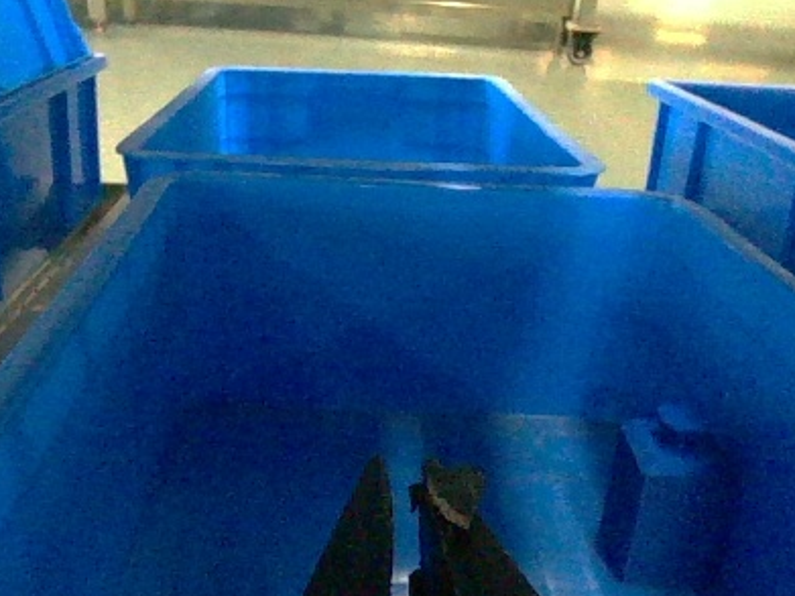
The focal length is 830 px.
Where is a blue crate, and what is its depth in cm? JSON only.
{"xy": [249, 121], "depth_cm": 91.2}
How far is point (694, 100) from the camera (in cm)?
78.2
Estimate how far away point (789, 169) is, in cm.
60.9
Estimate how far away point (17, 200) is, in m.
0.700
